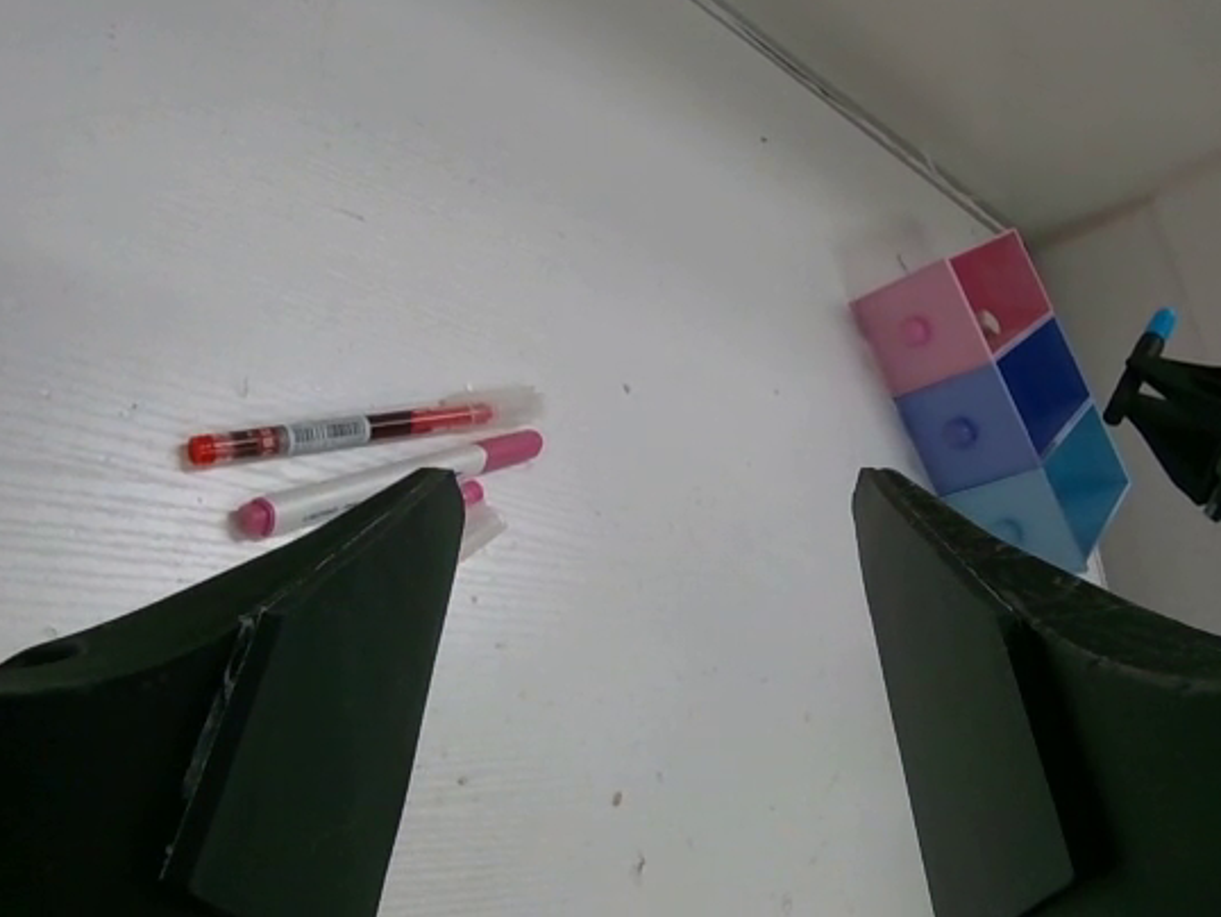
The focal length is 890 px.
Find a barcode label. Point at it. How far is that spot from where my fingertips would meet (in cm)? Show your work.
Where the fingertips would meet: at (654, 484), depth ≈ 14.9 cm
Barcode label: at (343, 432), depth ≈ 31.0 cm
Ahead = object depth − fingertip depth = 31.0 − 14.9 = 16.1 cm
Right of the fingertips ≈ -11.5 cm
Down from the fingertips ≈ 0.0 cm
Total distance = √(ahead² + right² + down²) = √(16.1² + (-11.5)² + 0.0²) = 19.8 cm
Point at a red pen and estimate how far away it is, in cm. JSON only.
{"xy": [509, 407], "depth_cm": 37.4}
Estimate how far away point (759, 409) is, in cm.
50.0
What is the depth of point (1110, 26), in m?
0.695
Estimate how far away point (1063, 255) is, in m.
0.971
